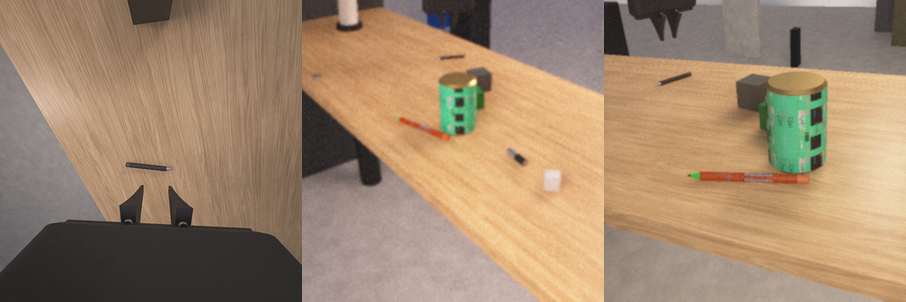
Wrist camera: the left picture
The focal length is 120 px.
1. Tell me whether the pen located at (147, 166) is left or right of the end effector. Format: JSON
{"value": "left"}
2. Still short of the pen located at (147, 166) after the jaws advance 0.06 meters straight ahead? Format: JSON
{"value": true}
